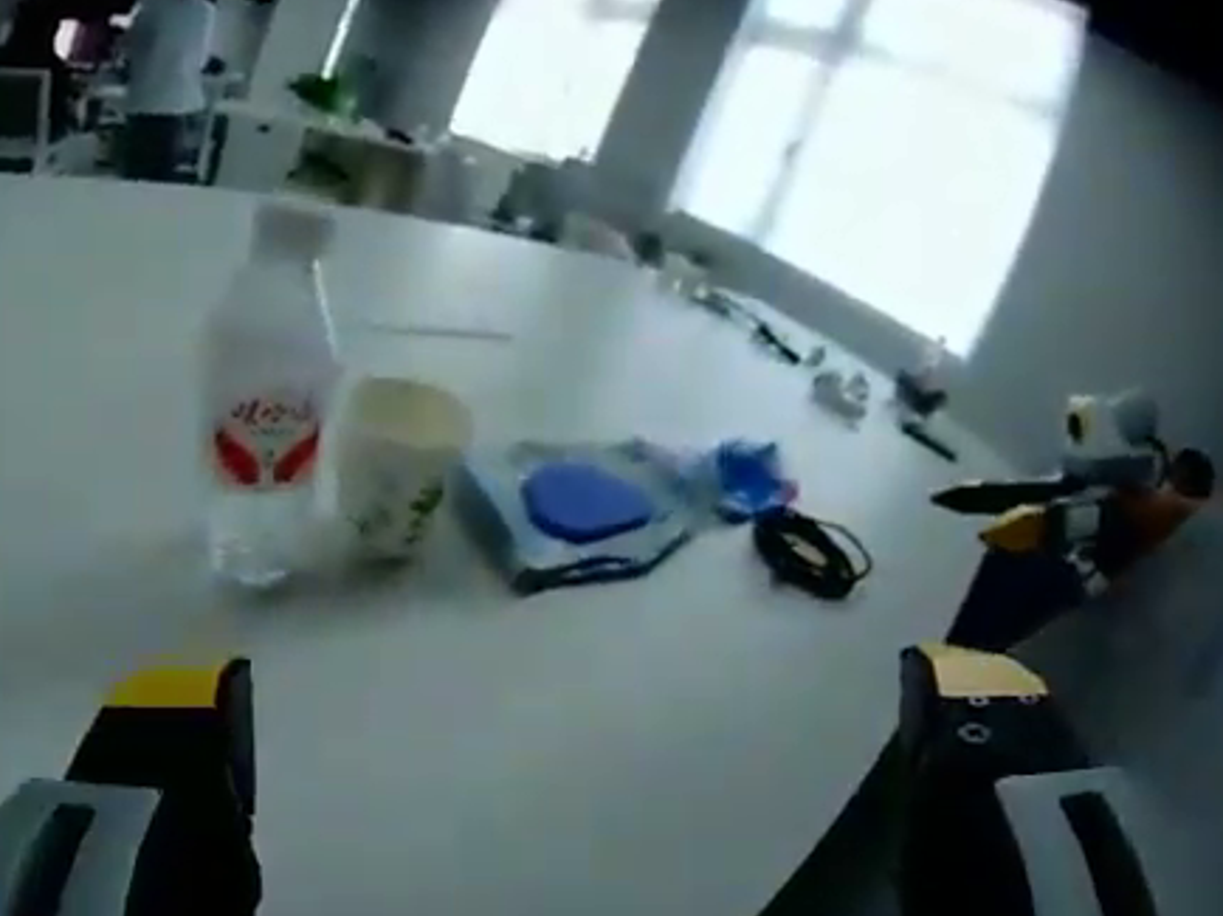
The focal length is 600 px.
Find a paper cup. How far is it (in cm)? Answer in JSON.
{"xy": [390, 474], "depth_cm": 27.2}
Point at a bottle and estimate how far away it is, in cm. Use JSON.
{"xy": [269, 367], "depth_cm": 20.7}
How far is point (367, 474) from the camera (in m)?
0.27
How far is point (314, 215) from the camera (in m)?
0.20
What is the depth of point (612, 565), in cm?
36.8
